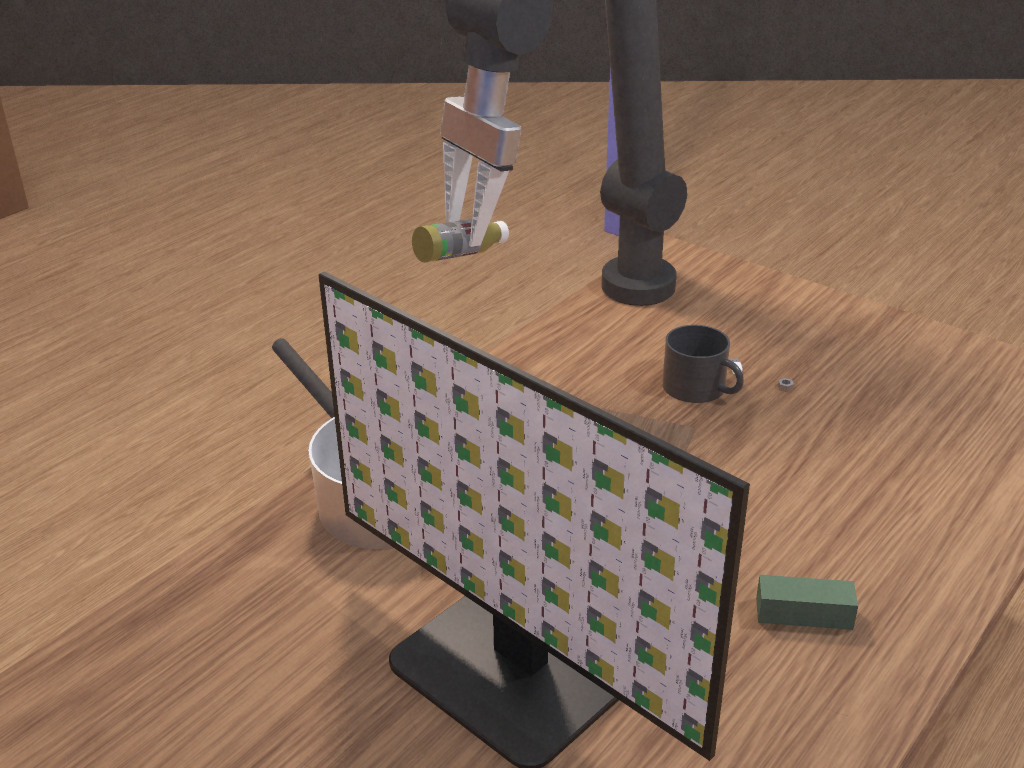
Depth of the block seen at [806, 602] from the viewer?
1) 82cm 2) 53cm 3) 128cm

3)

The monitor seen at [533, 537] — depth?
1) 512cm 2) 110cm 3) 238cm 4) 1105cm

2)

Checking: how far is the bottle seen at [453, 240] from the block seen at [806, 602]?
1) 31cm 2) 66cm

2)

